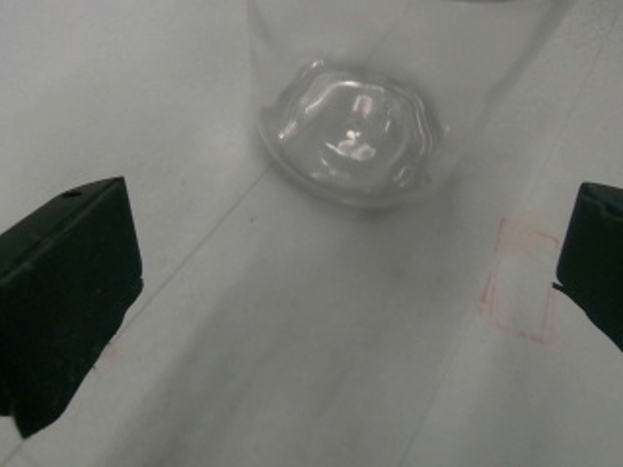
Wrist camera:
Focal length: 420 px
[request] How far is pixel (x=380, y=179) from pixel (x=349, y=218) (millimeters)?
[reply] 22 mm
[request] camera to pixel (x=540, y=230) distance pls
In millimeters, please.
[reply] 162 mm
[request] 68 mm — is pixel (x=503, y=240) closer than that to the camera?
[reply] no
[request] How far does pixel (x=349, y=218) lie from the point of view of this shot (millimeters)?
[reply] 157 mm
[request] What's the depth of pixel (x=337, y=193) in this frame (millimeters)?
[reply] 161 mm
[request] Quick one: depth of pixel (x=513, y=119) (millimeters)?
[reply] 186 mm
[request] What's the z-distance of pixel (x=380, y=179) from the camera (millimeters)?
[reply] 166 mm
